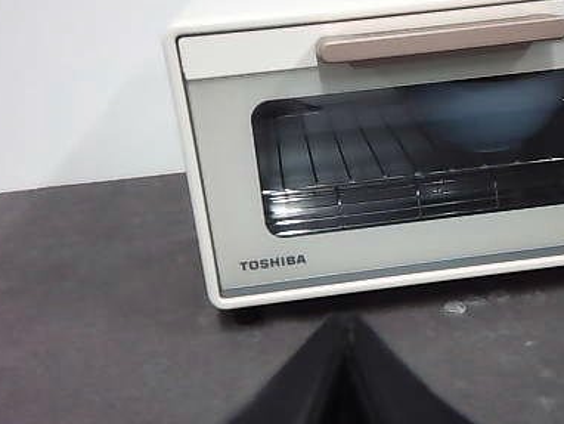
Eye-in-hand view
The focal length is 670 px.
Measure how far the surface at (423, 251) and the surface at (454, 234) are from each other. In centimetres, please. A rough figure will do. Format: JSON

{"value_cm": 2}

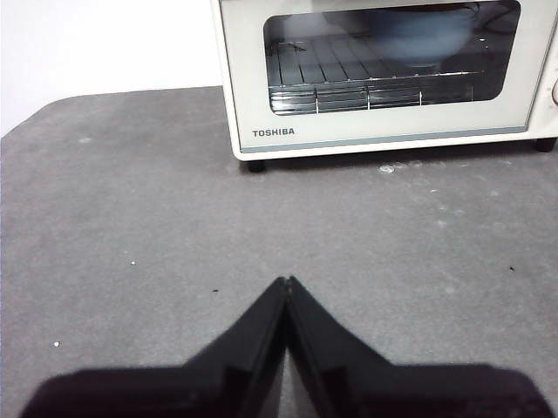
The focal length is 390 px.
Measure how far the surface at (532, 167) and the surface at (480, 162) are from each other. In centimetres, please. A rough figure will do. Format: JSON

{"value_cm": 5}

